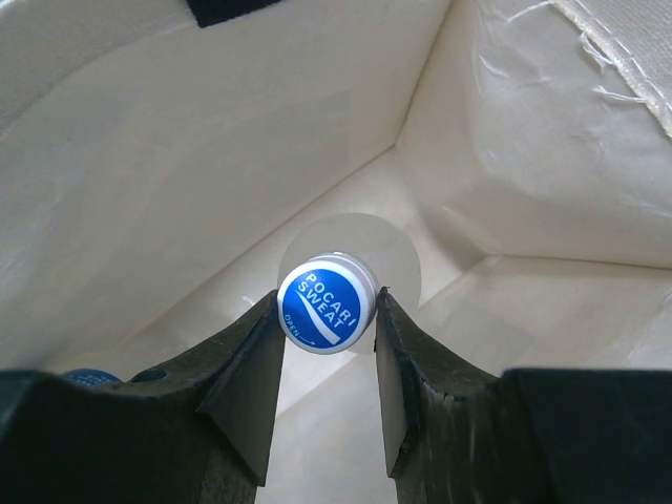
Check whether the Pocari Sweat bottle cap at (328,294) sits less than 1cm away from the jaw tips.
A: Yes
B: No
-> B
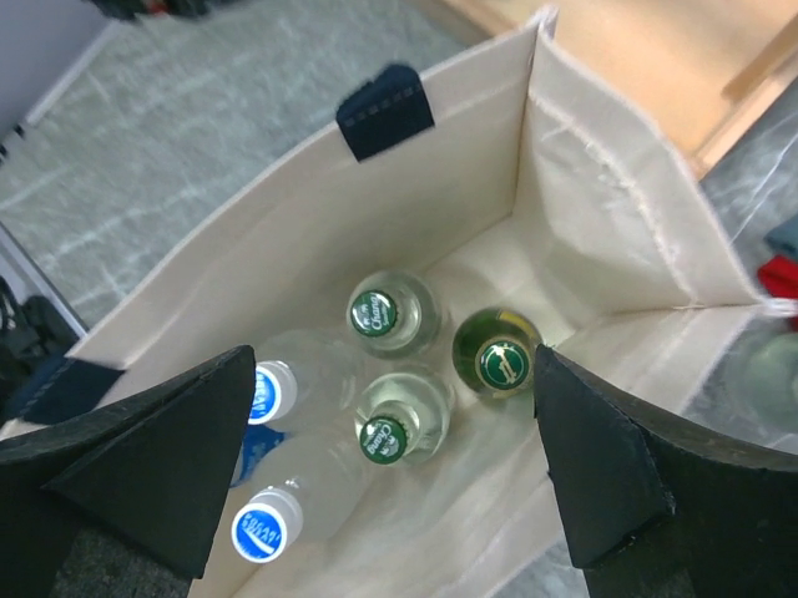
Check whether the beverage at (403,411) sits less than 30cm away from the jaw tips.
A: Yes
B: No
-> A
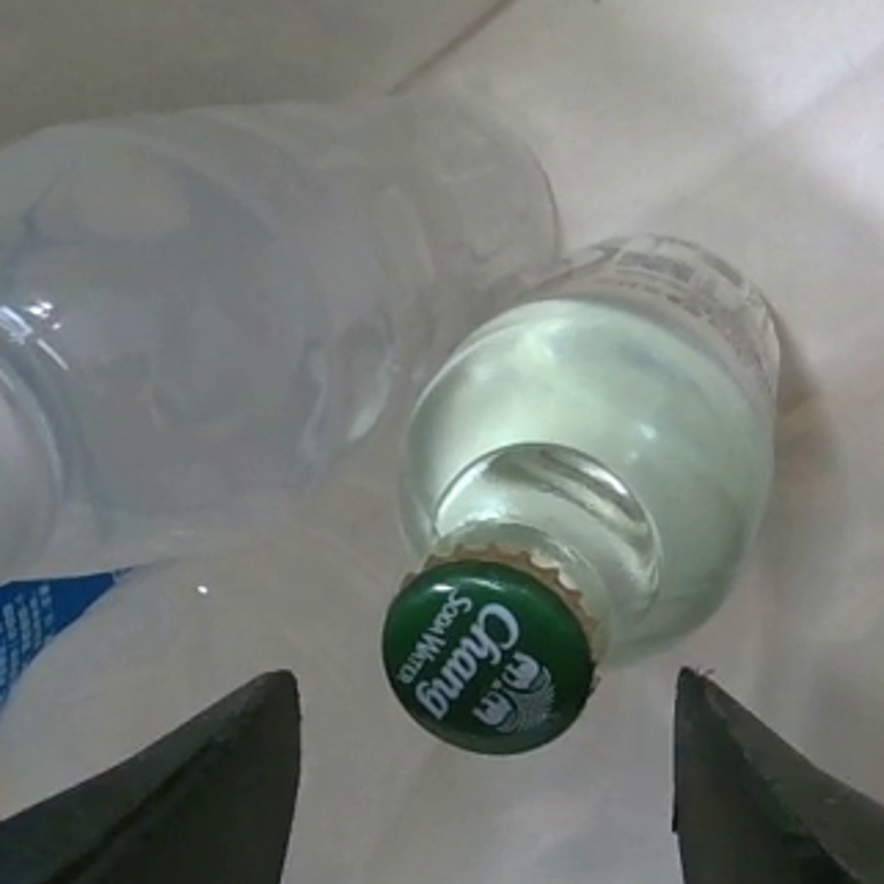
Check whether the green cap at (488,662) sits less than 4cm away from the jaw tips.
A: Yes
B: No
-> A
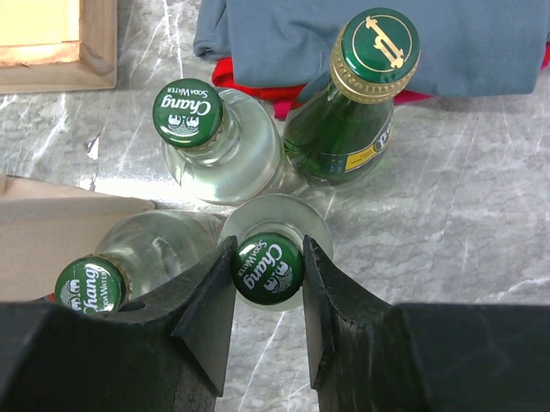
Check whether the grey cloth at (482,46) sits less than 50cm away from the jaw tips.
A: No
B: Yes
-> B
